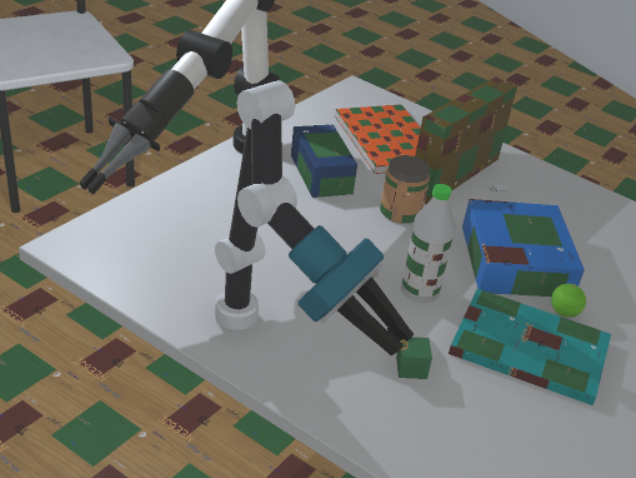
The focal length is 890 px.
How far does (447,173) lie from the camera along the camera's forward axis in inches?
70.83

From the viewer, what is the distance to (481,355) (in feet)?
4.698

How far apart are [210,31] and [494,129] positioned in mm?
670

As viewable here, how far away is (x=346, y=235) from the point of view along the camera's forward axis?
5.554ft

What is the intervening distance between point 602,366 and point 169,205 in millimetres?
847

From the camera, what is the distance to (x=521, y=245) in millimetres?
1605

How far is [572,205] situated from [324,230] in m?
0.876

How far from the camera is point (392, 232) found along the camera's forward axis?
5.636ft

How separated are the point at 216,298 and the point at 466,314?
424 mm

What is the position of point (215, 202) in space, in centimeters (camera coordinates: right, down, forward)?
(-19.7, -7.1, 173.8)

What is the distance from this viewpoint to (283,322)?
4.860ft

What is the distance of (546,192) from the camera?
1.894 meters

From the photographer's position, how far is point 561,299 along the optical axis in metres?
1.533

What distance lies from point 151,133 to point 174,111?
2.27 inches

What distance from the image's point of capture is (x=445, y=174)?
5.880ft

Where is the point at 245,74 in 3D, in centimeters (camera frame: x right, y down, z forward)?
(-14.3, -32.7, 179.3)

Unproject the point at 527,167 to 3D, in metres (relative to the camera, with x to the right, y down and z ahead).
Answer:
(0.471, -0.162, 1.971)
